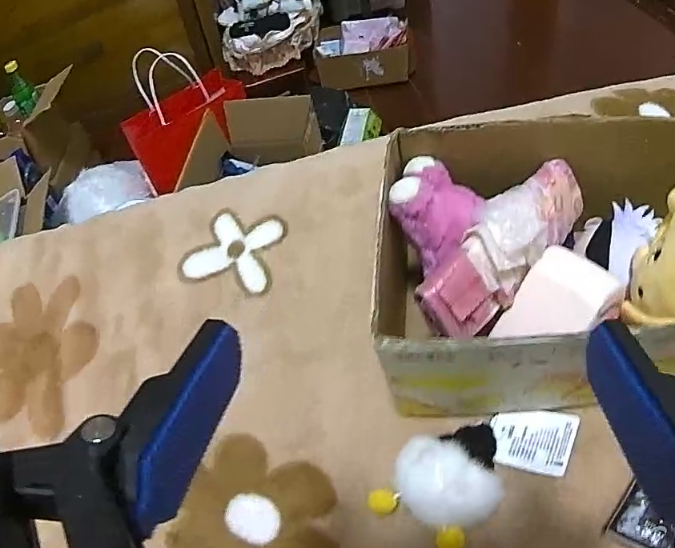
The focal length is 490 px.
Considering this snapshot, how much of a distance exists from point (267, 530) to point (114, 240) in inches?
11.52

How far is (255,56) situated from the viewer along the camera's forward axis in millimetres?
1106

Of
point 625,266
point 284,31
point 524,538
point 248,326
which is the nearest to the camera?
point 524,538

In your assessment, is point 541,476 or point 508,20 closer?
point 541,476

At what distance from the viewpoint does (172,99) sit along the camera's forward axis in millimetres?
823

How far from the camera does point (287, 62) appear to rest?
113.6 cm

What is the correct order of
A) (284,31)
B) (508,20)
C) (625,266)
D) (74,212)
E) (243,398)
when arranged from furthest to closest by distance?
(508,20)
(284,31)
(74,212)
(243,398)
(625,266)

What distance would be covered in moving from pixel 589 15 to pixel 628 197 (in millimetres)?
1488

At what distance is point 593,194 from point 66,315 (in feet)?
1.420

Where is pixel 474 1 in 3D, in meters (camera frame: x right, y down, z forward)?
(0.462, -0.948, 1.488)

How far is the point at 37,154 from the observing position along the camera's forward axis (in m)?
0.894

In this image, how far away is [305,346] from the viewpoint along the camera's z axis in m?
0.343

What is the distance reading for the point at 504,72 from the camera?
122.1 centimetres

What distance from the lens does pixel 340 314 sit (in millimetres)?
351

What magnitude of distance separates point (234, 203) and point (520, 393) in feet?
0.964

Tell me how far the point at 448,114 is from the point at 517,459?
39.95 inches

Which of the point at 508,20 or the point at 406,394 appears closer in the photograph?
the point at 406,394

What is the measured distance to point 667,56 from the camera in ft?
3.866

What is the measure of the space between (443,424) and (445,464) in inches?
2.00

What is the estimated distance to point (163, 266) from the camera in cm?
40.7

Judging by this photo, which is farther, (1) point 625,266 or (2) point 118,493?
(1) point 625,266

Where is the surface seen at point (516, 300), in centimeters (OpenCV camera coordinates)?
(10.0, 1.7, 26.7)

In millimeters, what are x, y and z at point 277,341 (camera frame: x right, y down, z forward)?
(-43, 48, 349)
